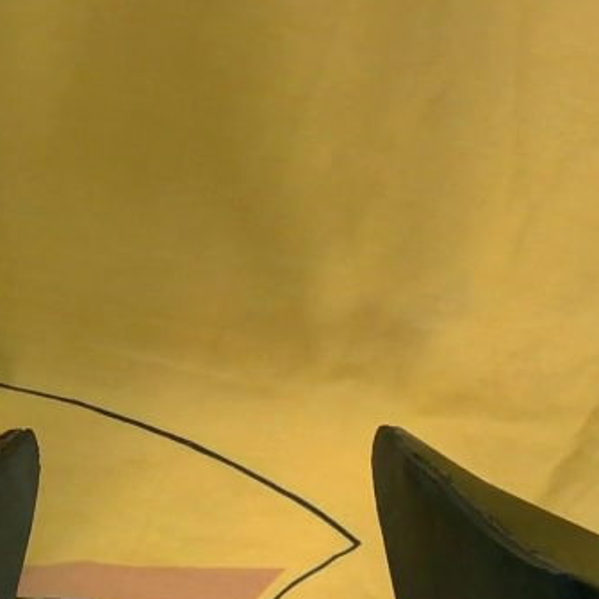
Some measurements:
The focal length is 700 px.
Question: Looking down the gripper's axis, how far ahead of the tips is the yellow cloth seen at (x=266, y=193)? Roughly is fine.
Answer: 0.04 m

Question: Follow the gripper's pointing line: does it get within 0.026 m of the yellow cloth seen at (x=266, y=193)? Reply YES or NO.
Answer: NO

